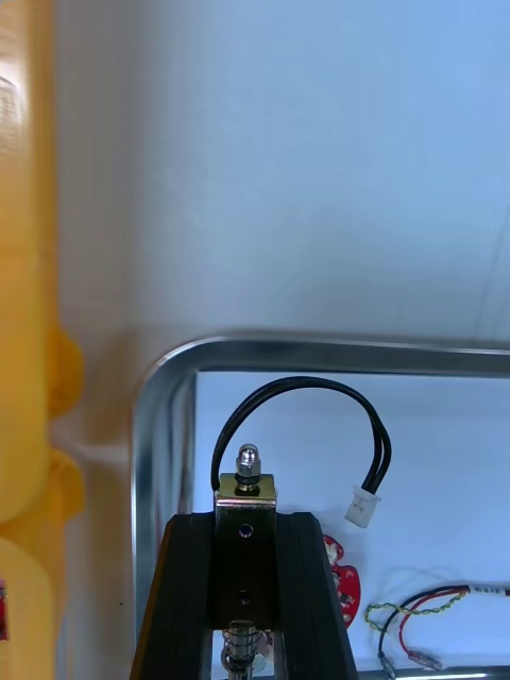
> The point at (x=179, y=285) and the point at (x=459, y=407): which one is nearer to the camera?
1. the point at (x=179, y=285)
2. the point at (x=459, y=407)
1.
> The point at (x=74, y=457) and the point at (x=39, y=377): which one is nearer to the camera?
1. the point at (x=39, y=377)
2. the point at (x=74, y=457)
1.
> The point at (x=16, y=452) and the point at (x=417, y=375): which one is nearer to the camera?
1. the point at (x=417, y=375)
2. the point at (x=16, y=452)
2.
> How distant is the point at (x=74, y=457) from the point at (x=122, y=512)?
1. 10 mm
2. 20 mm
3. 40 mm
3.
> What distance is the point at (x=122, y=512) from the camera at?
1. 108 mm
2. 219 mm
2.
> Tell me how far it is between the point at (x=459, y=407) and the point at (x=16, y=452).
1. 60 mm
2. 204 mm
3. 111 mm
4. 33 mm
2.
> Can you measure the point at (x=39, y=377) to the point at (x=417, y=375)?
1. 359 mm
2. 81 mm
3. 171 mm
3.
